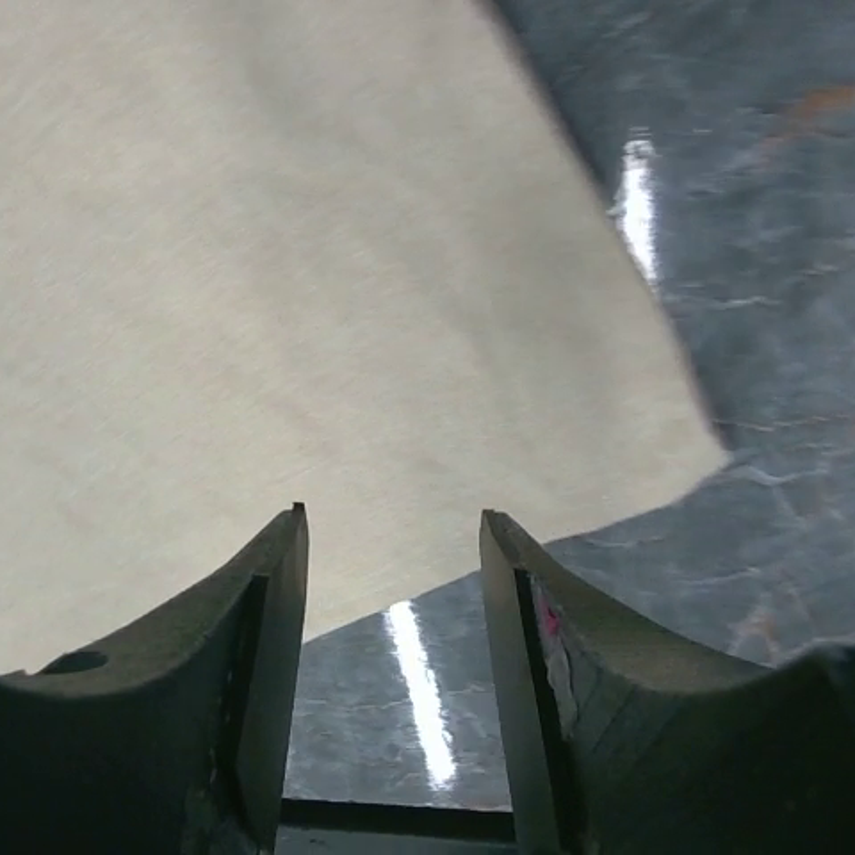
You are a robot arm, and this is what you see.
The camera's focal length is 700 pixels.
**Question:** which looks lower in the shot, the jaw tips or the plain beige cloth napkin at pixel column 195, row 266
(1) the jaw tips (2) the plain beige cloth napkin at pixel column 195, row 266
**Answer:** (1)

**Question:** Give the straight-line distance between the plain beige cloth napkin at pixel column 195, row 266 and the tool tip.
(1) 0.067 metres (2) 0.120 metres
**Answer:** (2)

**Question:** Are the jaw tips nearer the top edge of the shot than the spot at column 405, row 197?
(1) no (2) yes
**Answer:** (1)

